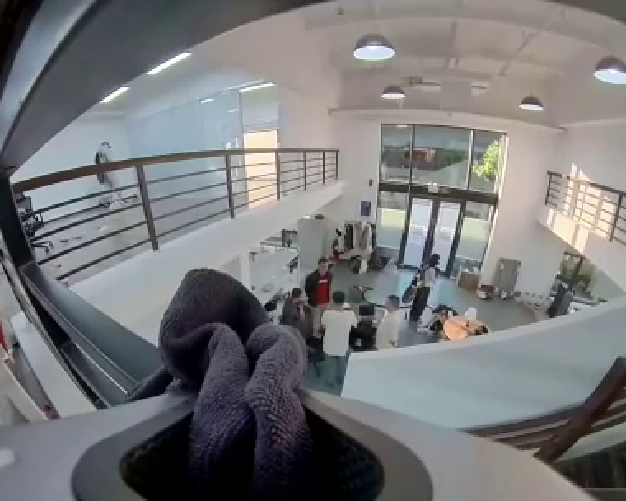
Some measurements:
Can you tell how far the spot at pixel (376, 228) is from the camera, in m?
It's 7.493 meters away.
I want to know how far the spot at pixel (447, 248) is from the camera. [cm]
Roughly 709.6 centimeters from the viewpoint.
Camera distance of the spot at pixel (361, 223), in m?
Depth: 7.373 meters.
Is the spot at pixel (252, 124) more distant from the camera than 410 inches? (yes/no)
No
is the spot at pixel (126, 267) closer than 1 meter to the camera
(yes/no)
No
